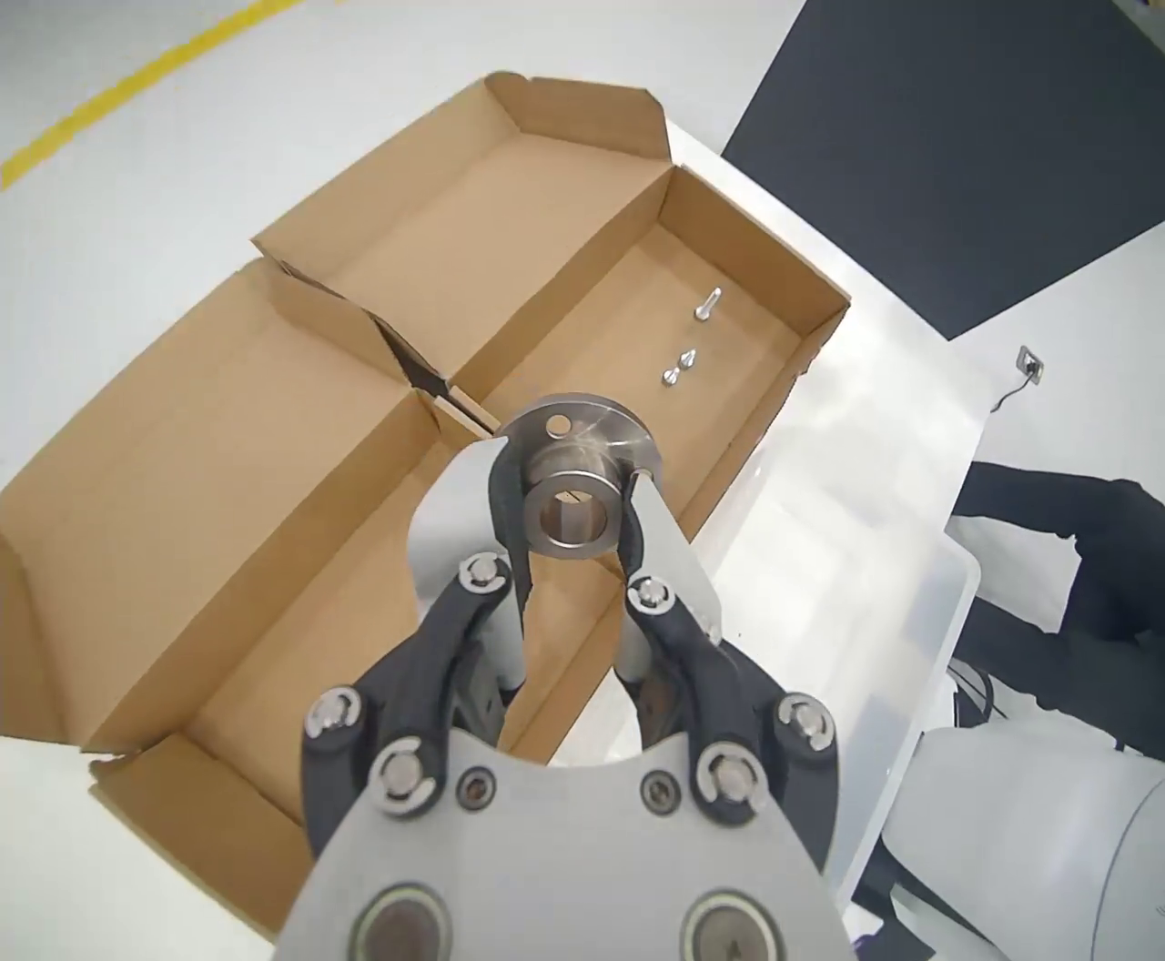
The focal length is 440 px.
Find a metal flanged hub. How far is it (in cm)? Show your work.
Location: (580, 445)
Opposite edges: (568, 394), (607, 551)
Size in pixels = √((607 − 568)² + (551 − 394)²) = 162 px
Actual size ≈ 4.9 cm
Distance from the camera = focal length × actual size ÷ size in pixels = 440 × 4.9 ÷ 162 = 13.3 cm
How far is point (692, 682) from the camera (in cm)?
7.4
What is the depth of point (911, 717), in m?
0.292
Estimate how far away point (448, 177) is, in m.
0.454
